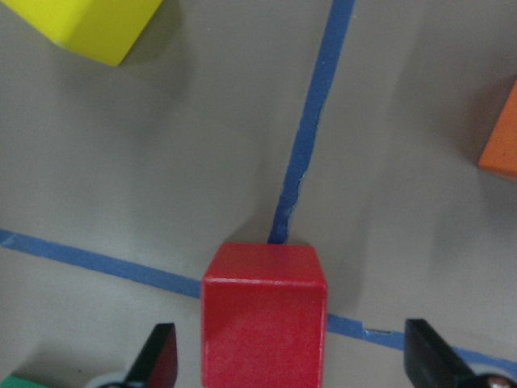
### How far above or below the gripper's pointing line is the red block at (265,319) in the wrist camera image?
0.010 meters up

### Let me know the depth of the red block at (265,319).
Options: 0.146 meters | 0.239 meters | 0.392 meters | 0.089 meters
0.146 meters

